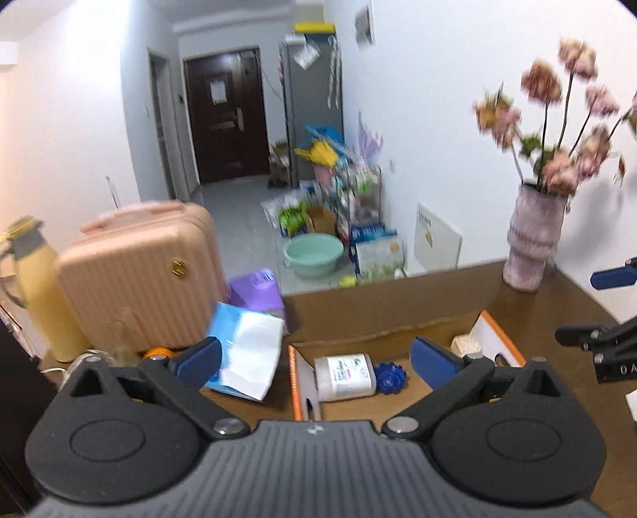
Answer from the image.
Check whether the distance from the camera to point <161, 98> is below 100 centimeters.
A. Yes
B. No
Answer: B.
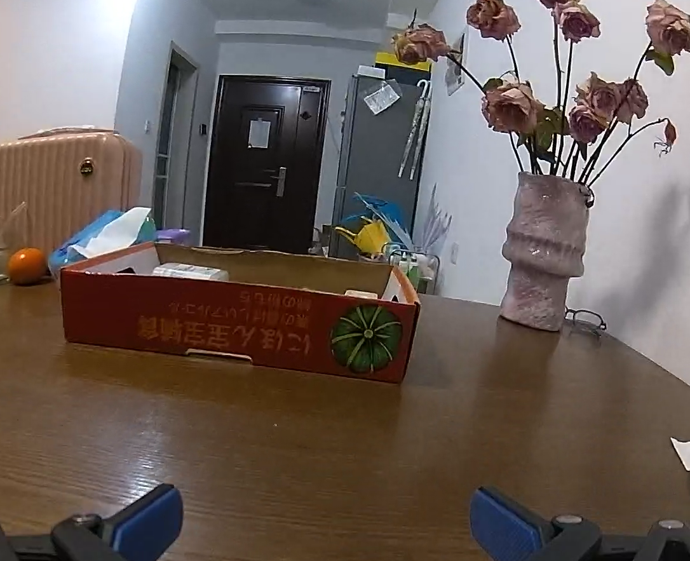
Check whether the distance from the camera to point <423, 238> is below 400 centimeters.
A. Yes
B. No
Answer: A.
